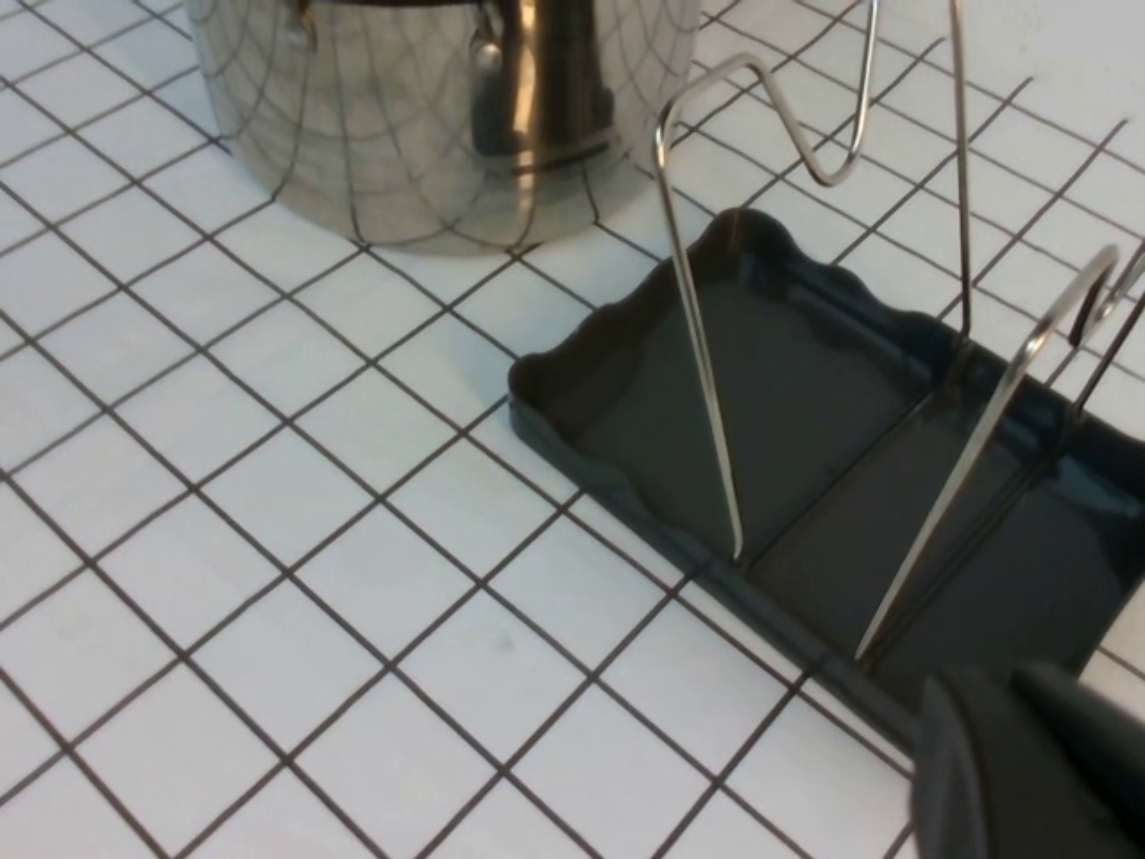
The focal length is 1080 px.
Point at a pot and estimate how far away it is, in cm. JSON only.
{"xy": [412, 126], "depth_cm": 38.5}
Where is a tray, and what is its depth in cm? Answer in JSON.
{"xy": [628, 401], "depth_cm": 40.3}
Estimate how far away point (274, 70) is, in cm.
38.4
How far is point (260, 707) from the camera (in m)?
0.328
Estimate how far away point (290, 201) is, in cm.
44.8
